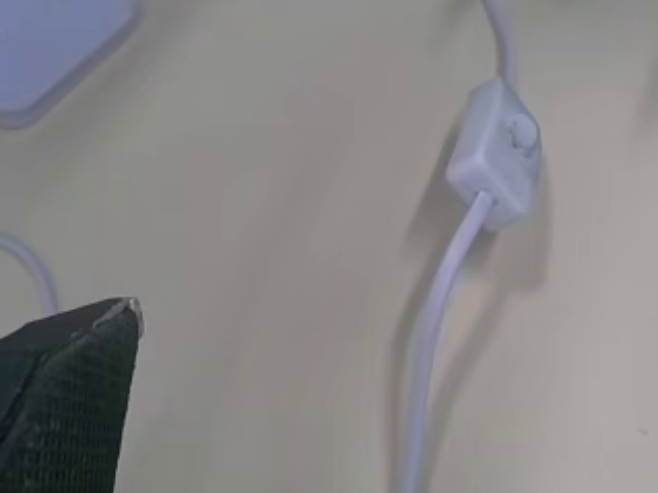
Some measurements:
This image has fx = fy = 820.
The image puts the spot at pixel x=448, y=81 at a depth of 29.9 centimetres.
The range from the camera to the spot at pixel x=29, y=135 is 28.4 centimetres.
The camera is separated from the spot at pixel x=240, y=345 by 24.1 centimetres.
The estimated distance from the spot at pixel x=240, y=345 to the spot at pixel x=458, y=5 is 16.8 centimetres.
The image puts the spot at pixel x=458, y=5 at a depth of 32.1 centimetres.
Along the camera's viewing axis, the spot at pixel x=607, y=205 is 27.1 centimetres out.
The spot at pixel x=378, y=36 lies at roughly 31.1 centimetres from the camera.
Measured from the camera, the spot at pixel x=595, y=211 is 26.9 centimetres away.
